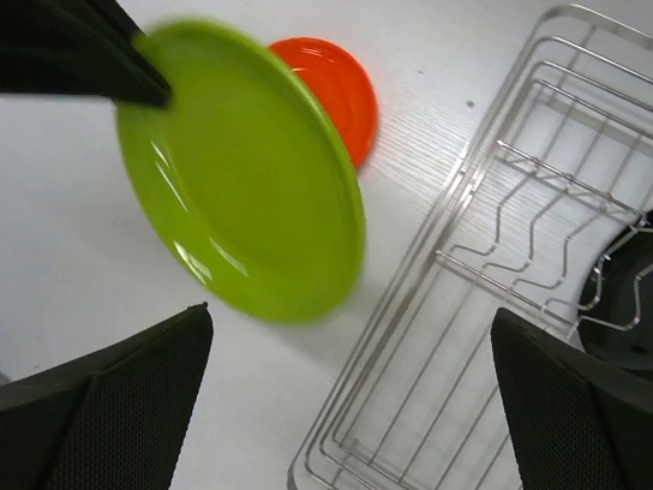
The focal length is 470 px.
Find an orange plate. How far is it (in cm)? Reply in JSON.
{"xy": [336, 78], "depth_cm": 44.1}
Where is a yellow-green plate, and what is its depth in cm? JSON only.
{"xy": [240, 171], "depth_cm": 22.5}
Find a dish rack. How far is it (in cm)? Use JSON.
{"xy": [607, 125], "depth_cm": 41.2}
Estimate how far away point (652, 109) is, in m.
0.41
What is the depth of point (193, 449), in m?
0.47
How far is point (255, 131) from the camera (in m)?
0.21
